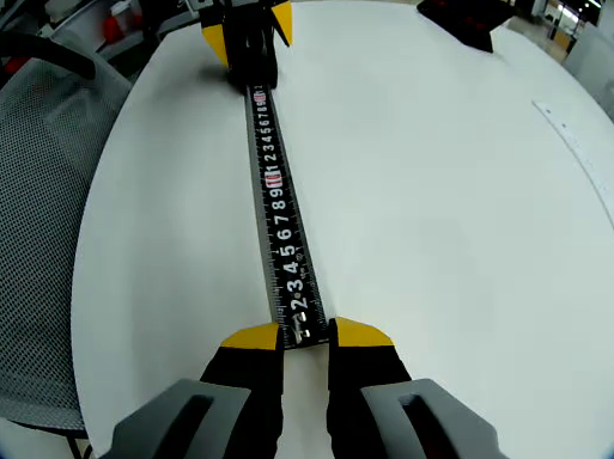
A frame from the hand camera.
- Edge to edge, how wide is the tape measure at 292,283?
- 1.0 in
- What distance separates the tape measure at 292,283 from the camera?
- 4.9 in
